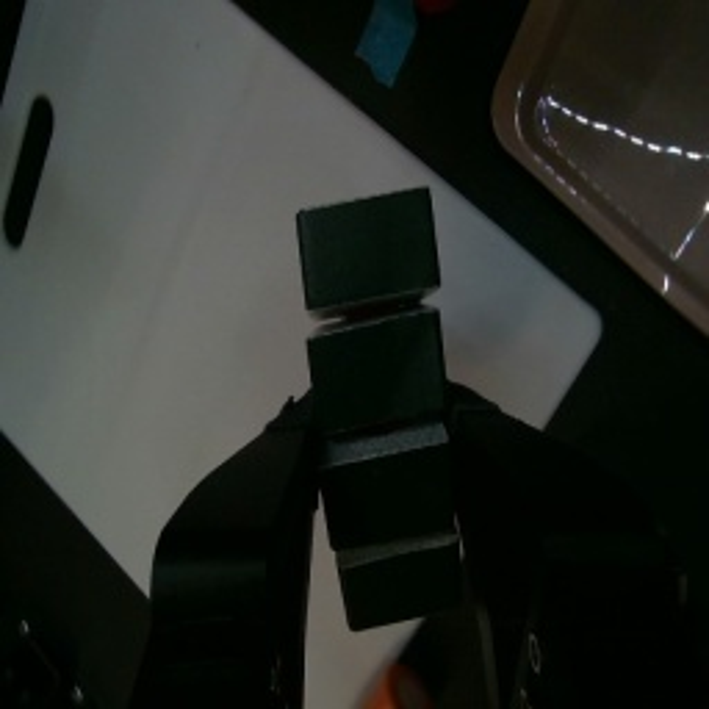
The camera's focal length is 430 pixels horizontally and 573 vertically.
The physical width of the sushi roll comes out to 3.3 cm.
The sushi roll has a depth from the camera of 10.6 cm.
